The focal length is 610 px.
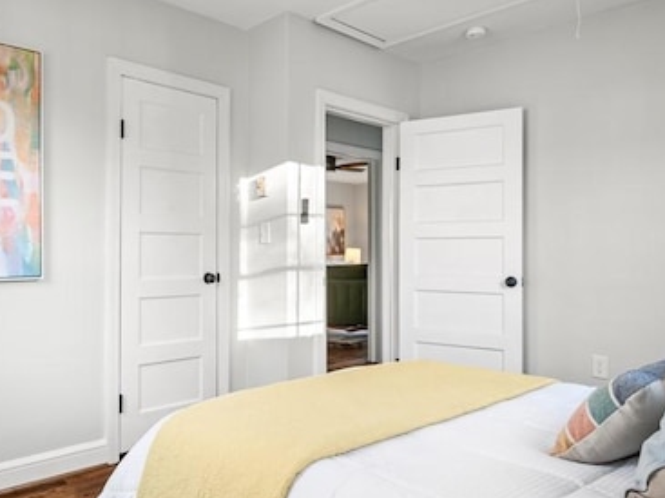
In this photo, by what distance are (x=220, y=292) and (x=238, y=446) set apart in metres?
2.20

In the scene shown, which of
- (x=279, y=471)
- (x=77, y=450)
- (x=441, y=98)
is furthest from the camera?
(x=441, y=98)

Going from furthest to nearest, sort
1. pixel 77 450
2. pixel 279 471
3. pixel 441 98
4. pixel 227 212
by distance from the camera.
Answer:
pixel 441 98
pixel 227 212
pixel 77 450
pixel 279 471

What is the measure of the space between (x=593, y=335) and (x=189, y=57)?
2.81 metres

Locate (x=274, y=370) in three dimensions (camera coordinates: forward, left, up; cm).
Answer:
(352, 34, -71)

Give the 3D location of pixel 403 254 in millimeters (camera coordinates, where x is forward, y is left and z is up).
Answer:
(4307, -465, -40)

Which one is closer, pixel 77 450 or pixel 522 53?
pixel 77 450

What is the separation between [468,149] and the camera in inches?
161

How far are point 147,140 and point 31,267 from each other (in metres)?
0.93

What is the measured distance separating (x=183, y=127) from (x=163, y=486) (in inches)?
92.2

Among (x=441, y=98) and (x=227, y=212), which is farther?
(x=441, y=98)

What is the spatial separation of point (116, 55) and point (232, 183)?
969 millimetres

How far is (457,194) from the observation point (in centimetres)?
412

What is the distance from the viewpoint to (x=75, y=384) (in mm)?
2855

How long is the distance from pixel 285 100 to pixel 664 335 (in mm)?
2413

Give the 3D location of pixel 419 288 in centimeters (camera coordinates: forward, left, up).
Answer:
(423, -56, -27)

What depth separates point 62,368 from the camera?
280cm

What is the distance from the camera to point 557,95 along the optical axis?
13.0 ft

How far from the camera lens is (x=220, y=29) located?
3.61 metres

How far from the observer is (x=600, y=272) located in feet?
12.3

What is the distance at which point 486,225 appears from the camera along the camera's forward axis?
4.02 m

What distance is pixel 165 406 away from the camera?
3238mm

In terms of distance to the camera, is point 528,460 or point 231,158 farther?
point 231,158
